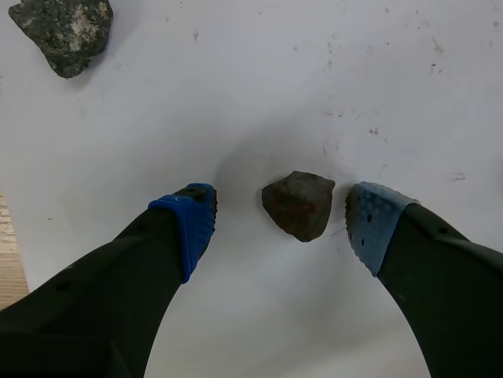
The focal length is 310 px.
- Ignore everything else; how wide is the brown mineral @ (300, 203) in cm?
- 2.4 centimeters
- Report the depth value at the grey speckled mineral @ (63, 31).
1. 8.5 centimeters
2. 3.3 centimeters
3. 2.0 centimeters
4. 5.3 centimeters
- 1. 8.5 centimeters
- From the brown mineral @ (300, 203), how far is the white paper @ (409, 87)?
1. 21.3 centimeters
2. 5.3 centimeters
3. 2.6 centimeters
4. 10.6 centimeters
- 2. 5.3 centimeters
